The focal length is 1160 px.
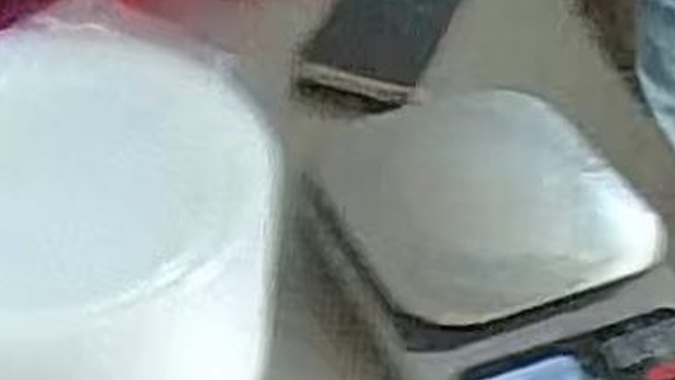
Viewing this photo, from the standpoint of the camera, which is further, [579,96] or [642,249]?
[579,96]

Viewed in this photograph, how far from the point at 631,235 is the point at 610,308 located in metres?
0.036

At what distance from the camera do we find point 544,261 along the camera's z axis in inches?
19.47

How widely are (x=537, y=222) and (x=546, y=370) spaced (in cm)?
6.9

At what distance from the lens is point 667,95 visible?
1.482 meters

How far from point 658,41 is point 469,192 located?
98.3cm

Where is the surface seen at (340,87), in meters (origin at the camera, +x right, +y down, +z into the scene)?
(0.001, -0.052, 0.596)

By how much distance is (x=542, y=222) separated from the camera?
1.657 ft

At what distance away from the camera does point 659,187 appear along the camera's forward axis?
1.583m

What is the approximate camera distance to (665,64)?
4.763 ft

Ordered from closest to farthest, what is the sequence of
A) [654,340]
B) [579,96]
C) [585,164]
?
1. [654,340]
2. [585,164]
3. [579,96]

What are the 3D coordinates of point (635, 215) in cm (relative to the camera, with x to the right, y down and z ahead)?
(13.1, 1.1, 50.9)

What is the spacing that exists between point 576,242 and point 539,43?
3.116ft

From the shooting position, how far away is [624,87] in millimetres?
1474

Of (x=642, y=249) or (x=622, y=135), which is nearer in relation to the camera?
(x=642, y=249)

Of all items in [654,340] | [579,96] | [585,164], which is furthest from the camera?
[579,96]

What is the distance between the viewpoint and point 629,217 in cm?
50.8

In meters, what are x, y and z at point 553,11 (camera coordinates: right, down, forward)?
(0.262, -0.216, 1.407)

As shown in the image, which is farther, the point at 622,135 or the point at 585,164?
the point at 622,135

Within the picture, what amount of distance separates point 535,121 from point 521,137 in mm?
13

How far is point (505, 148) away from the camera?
0.532 metres

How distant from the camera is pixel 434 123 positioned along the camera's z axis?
54.0 centimetres

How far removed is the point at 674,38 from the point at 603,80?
10.2 cm
